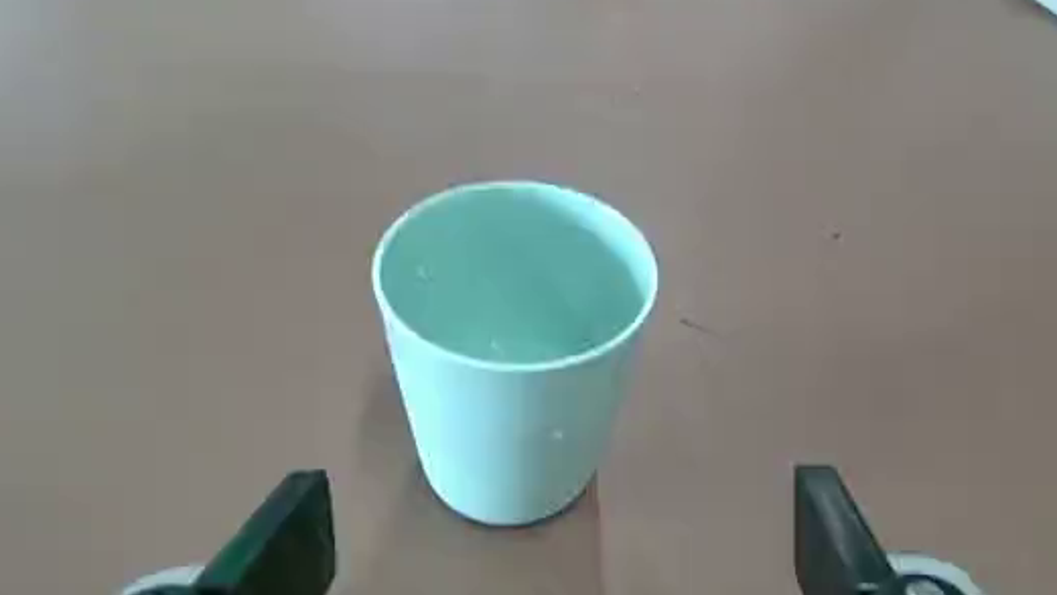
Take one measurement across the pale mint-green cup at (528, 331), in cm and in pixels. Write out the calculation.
True size ≈ 9.9 cm
Endpoints: (491, 183), (571, 500)
Size in the image = sqrt((571 - 491)^2 + (500 - 183)^2) = 327 px
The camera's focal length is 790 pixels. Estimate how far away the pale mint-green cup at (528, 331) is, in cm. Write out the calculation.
Distance from the camera = focal length * true size / size in the image = 790 * 9.9 / 327 = 23.9 cm
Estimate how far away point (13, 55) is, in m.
0.438
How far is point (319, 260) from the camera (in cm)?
32.8
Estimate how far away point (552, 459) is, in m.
0.216
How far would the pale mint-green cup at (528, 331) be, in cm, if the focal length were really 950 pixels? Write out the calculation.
Distance from the camera = focal length * true size / size in the image = 950 * 9.9 / 327 = 28.8 cm
